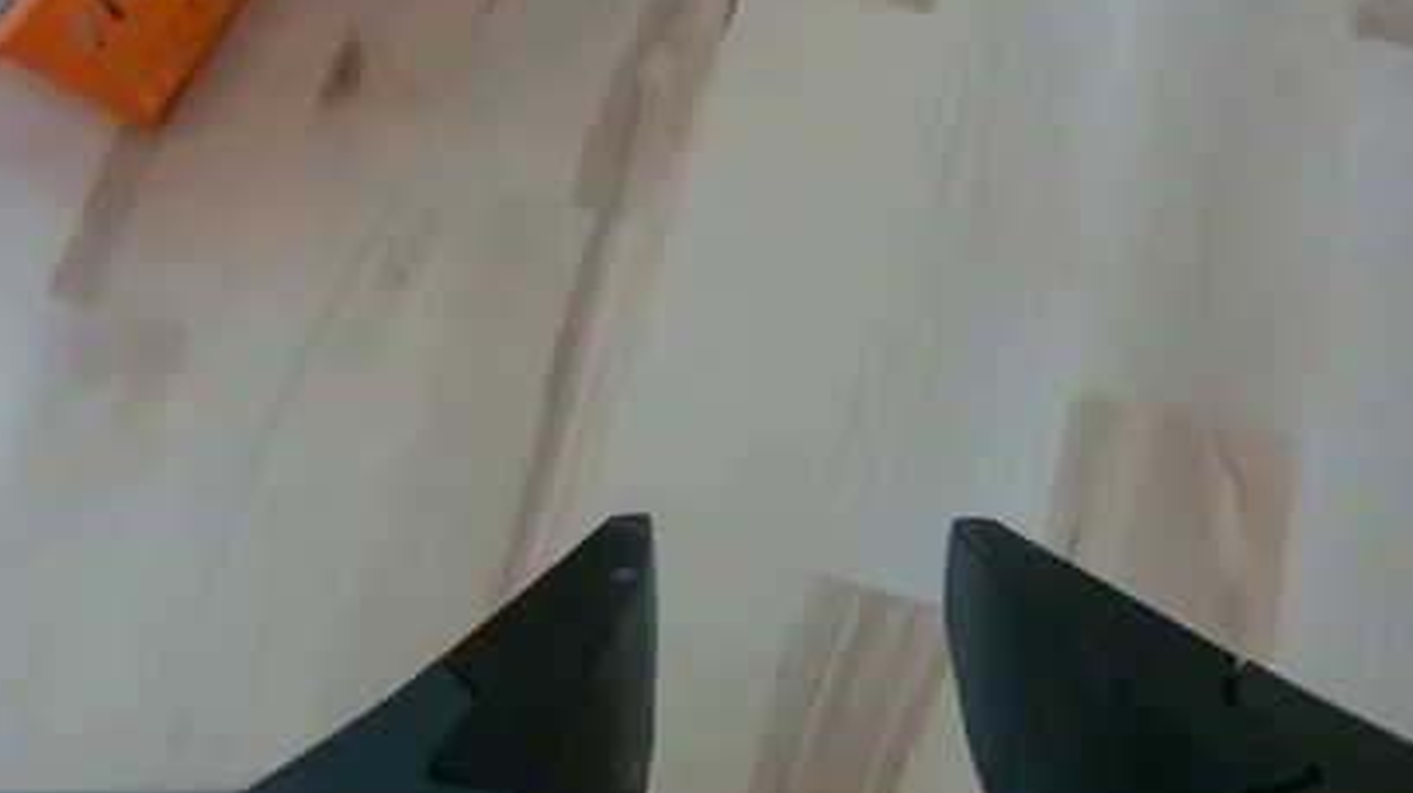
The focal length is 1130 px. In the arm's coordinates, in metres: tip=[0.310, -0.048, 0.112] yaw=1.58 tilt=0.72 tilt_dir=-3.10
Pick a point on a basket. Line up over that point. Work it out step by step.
Basket: pixel (119, 15)
Going straight down, the gripper lands at: (772, 681)
Offset right in the picture ≈ -0.129 m
Offset up in the picture ≈ 0.125 m
Picture right, in the arm's axes = (cos(yaw), sin(yaw)) = (cos(1.58), sin(1.58)) = (-0.009, 1.000)
Picture up, in the arm's axes = (-sin(yaw), cos(yaw)) = (-1.000, -0.009)
Move = offset right * picture right + offset up * picture up = -0.129 * (-0.009, 1.000) + 0.125 * (-1.000, -0.009) = (-0.124, -0.130) m
New position = tip + move = (0.310, -0.048) + (-0.124, -0.130) = (0.186, -0.178) m
Distance to move = sqrt((-0.124)^2 + (-0.130)^2) = 0.180 m
Already lined up (within 0.02 m)? 0.180 >= 0.02, so no
